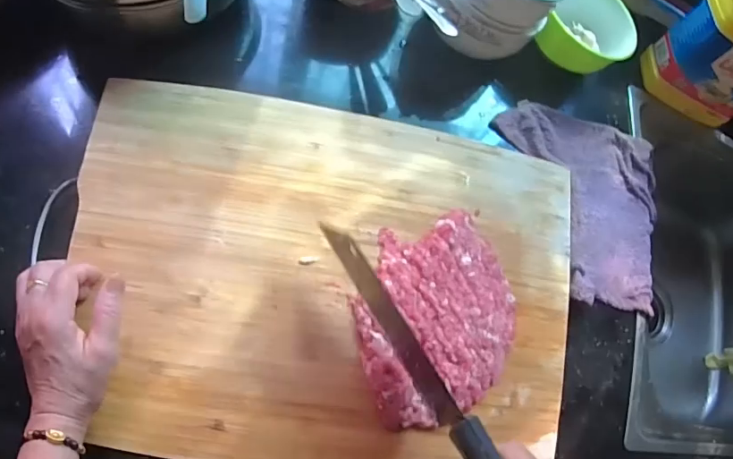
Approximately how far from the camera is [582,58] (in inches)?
21.18

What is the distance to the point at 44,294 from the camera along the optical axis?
33.1 centimetres

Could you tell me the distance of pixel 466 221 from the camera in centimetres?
47.3

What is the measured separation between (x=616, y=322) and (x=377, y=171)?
0.290 metres

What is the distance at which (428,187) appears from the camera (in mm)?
479

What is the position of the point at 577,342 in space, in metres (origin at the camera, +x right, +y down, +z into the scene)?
(0.210, 0.105, 0.505)

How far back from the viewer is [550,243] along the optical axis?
19.54 inches

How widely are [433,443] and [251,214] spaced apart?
23.8 cm

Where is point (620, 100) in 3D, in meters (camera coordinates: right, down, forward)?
(0.311, -0.162, 0.604)

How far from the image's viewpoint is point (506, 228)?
48.9cm

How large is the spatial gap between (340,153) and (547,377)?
26.8 cm

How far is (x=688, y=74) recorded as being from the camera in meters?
0.556

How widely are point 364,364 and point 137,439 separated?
0.611 ft

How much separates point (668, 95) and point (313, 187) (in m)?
0.483

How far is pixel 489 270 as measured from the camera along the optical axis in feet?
1.527

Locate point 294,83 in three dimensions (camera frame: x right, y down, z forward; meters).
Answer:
(-0.094, -0.201, 0.728)

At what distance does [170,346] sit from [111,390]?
5.9 cm

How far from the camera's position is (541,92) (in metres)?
0.590
